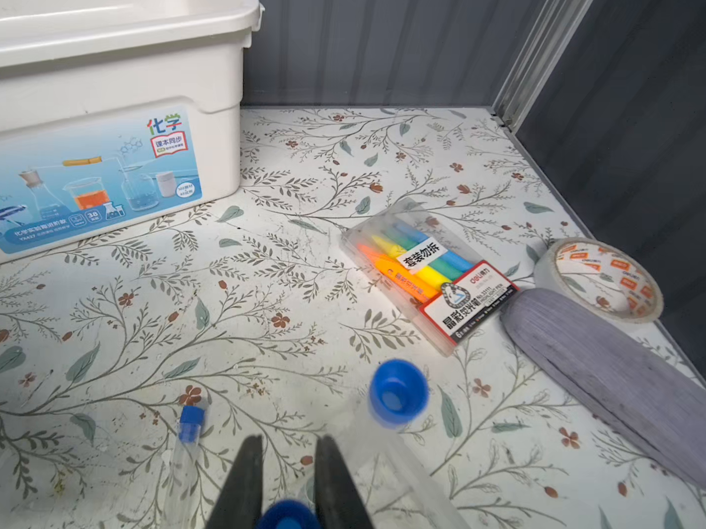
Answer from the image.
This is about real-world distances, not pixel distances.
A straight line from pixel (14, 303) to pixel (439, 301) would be 36.7 centimetres long.
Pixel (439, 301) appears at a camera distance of 30.4 centimetres.
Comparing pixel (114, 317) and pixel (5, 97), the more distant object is pixel (114, 317).
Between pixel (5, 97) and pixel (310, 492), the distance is 30.9 centimetres.
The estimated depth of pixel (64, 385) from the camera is 21.4 centimetres.
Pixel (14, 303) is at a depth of 23.9 centimetres.
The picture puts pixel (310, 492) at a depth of 21.5 centimetres.
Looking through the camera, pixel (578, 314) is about 30.1 centimetres away.
